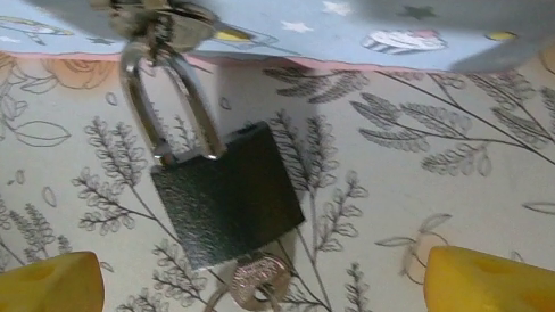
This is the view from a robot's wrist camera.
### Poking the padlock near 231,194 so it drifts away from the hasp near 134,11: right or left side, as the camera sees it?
left

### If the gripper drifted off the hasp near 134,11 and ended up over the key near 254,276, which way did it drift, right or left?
right

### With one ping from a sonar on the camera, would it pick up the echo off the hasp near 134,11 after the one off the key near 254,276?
no

